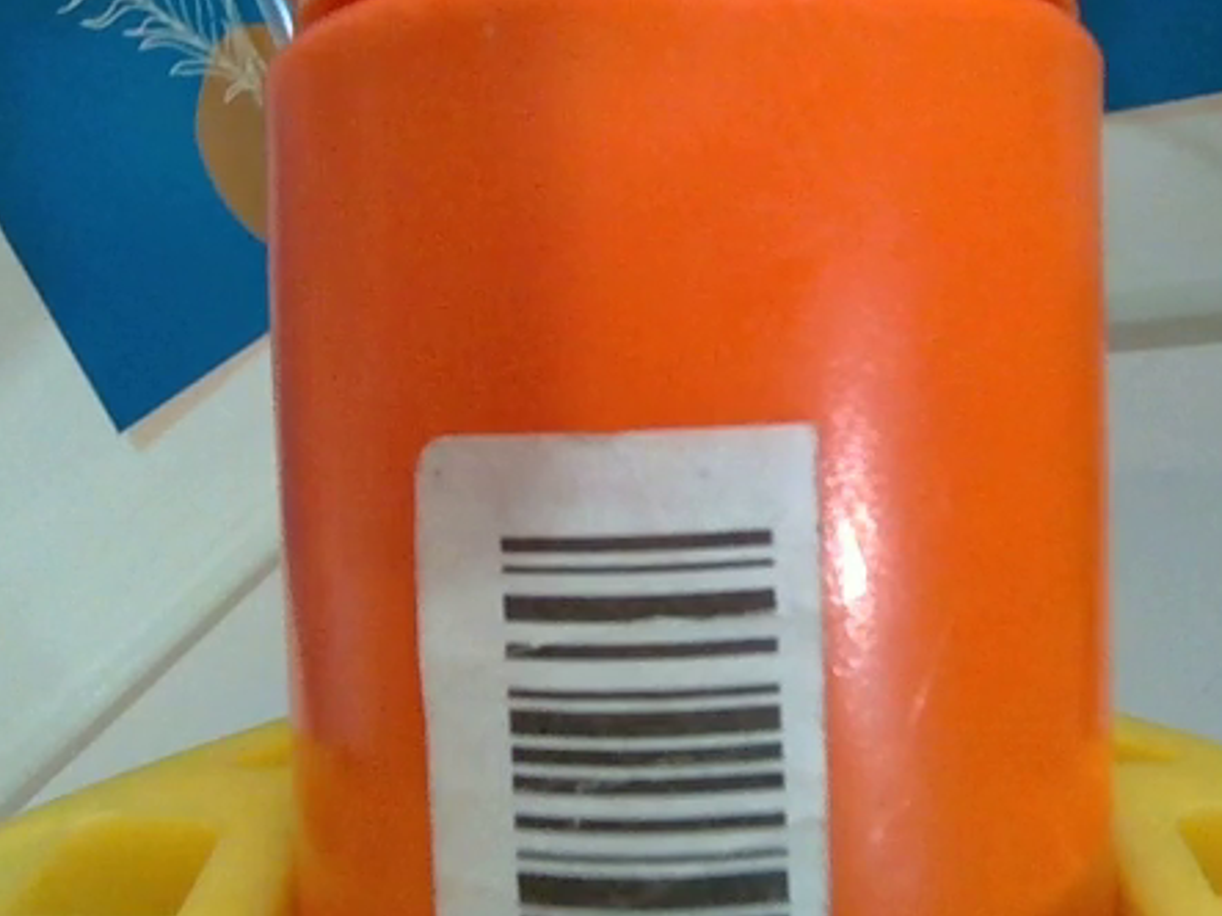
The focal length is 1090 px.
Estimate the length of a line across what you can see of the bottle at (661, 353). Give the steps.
Actual size ≈ 4.7 cm
Opposite edges: (277, 355), (1102, 351)
Apparent size = √((1102 - 277)² + (355 - 351)²) = 825 px
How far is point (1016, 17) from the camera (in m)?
0.06
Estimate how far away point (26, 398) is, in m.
0.60
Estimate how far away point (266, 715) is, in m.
0.56
